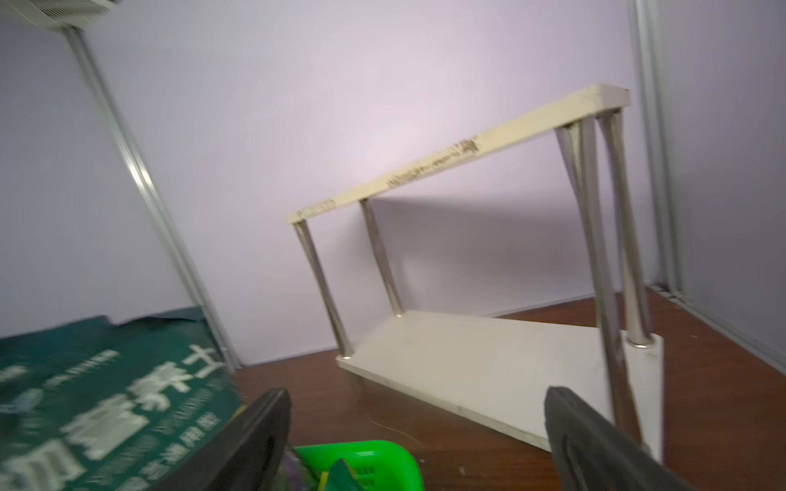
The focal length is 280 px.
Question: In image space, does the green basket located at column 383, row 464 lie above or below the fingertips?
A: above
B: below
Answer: B: below

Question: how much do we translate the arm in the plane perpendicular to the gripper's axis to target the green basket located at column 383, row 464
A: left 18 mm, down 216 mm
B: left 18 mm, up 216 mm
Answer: A: left 18 mm, down 216 mm

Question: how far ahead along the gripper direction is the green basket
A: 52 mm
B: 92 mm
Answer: B: 92 mm

